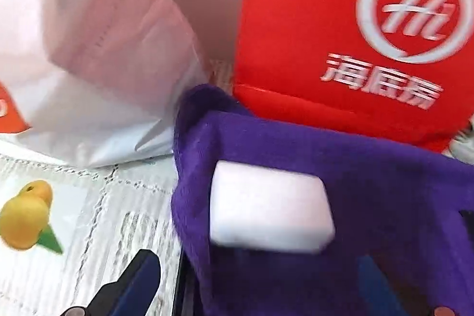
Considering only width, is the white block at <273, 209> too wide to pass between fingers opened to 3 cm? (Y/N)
Y
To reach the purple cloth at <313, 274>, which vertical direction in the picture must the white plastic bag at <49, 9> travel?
down
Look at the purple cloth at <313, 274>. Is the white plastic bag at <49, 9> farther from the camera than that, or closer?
closer
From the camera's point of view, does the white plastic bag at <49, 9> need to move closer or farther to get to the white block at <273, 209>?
farther
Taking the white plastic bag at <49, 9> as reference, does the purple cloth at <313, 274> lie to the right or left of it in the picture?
right
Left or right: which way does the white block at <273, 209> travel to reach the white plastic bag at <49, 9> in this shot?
left
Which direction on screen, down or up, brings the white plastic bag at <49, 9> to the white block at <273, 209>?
down
